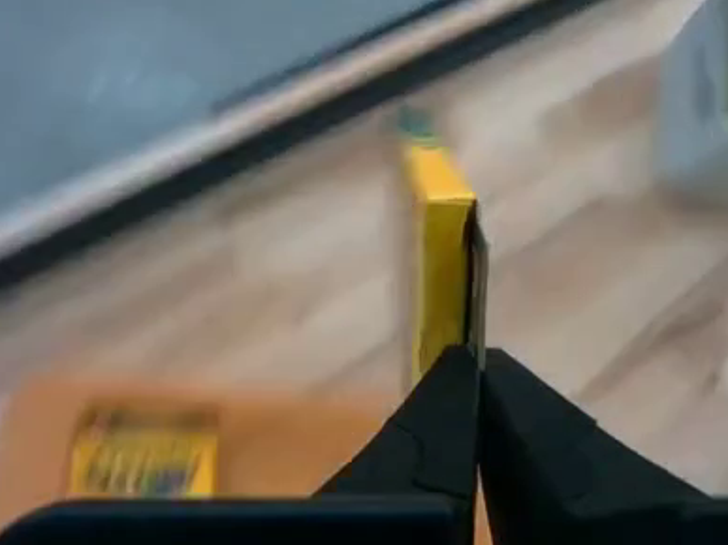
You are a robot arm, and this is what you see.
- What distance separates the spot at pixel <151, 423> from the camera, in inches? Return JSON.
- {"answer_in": 13.9}
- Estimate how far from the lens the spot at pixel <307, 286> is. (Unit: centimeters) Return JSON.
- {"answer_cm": 38.1}
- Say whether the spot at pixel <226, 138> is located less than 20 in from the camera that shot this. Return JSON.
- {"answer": true}
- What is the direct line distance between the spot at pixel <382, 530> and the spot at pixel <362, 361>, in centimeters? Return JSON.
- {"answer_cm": 34.2}
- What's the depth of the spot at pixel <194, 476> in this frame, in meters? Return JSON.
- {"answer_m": 0.345}
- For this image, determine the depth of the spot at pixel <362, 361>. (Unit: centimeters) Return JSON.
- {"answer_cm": 37.5}
